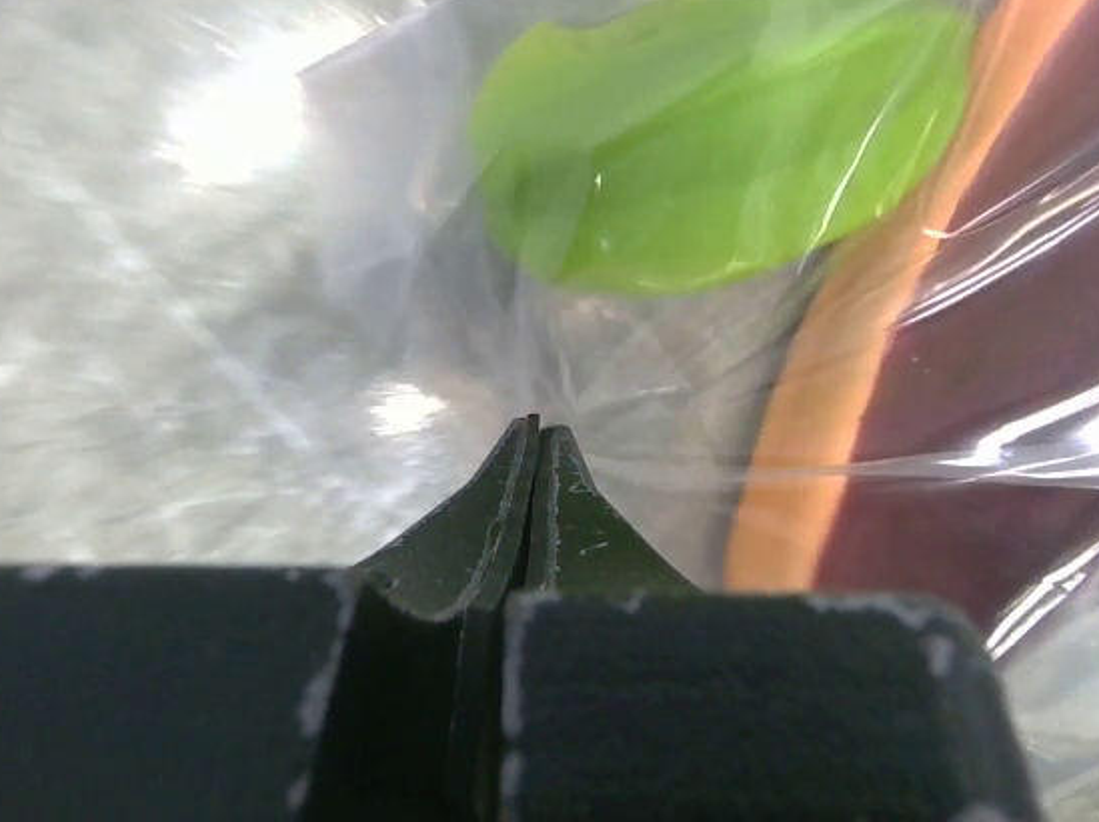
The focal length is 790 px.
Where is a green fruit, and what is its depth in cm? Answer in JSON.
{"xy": [687, 143], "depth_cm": 16.2}
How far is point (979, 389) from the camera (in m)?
0.21
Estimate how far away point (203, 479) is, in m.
0.18
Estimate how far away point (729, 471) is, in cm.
20.7
